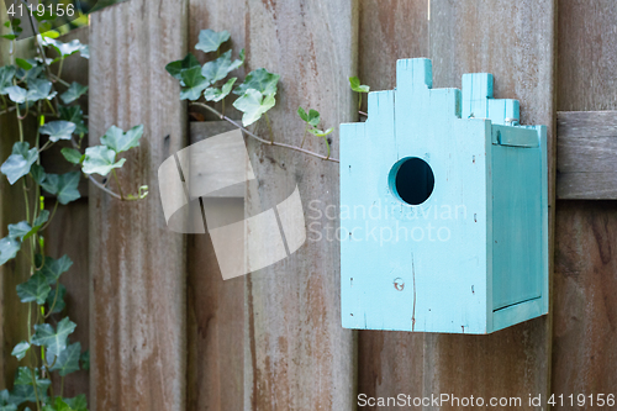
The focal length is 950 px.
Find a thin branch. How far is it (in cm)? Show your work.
Location: (263, 140)
Endpoints: (191, 104), (339, 162)
Size in pixels = √((339 − 191)² + (162 − 104)²) = 159 px
Real size ≈ 15.4 cm
Distance from the camera = focal length × real size ÷ size in pixels = 950 × 15.4 ÷ 159 = 92.0 cm
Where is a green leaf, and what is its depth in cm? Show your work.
Location: (259, 83)
Endpoints: (233, 90), (278, 79)
Size in pixels = √((278 − 233)² + (90 − 79)²) = 46 px
Real size ≈ 4.4 cm
Distance from the camera = focal length × real size ÷ size in pixels = 950 × 4.4 ÷ 46 = 90.9 cm
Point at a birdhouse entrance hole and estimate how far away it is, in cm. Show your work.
Location: (412, 180)
Endpoints: (404, 158), (421, 203)
Size in pixels = √((421 − 404)² + (203 − 158)²) = 48 px
Real size ≈ 4.3 cm
Distance from the camera = focal length × real size ÷ size in pixels = 950 × 4.3 ÷ 48 = 85.1 cm
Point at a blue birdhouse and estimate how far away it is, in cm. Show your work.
Location: (443, 210)
Endpoints: (428, 59), (448, 331)
Size in pixels = √((448 − 428)² + (331 − 59)²) = 273 px
Real size ≈ 21.7 cm
Distance from the camera = focal length × real size ÷ size in pixels = 950 × 21.7 ÷ 273 = 75.5 cm
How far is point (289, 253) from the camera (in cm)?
92.3
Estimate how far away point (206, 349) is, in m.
0.982
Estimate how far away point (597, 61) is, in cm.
84.1
